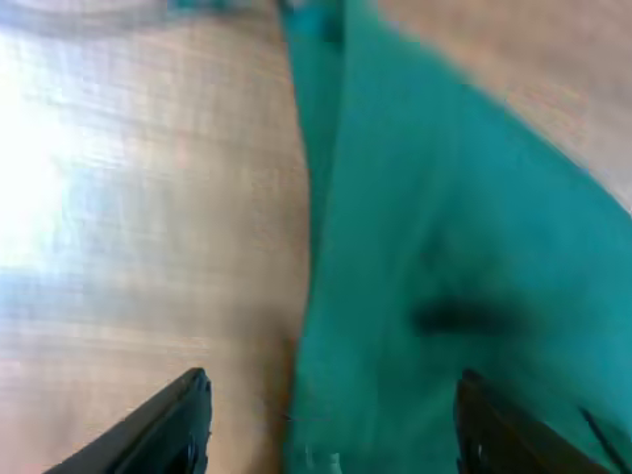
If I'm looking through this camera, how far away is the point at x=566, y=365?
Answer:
20.7 cm
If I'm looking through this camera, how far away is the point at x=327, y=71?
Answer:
17.0 cm
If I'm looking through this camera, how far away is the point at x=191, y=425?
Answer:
8.4 cm
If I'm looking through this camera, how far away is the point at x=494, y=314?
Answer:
19.3 cm
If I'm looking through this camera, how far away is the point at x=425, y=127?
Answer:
17.8 cm
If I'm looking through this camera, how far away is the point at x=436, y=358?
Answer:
18.8 cm
